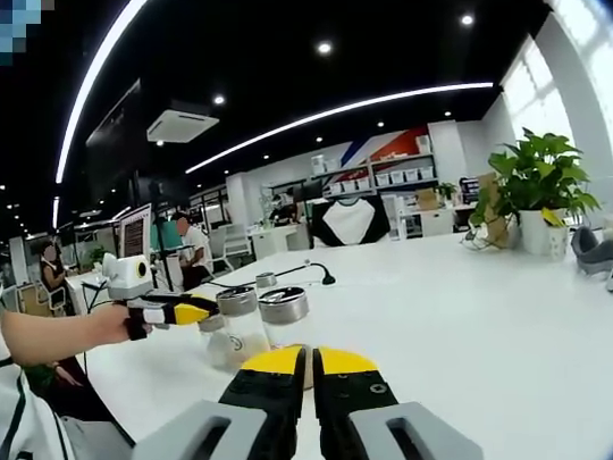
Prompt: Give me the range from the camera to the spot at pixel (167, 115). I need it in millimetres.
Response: Depth: 2389mm.

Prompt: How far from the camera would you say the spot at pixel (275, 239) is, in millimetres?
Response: 3621mm, roughly.

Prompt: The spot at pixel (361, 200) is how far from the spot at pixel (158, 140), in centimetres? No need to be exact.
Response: Around 322cm.

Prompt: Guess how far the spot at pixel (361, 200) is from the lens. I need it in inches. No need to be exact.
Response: Depth: 57in.

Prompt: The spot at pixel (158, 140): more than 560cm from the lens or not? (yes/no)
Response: no

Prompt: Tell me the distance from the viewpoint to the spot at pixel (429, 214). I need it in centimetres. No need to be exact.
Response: I'd estimate 259cm.

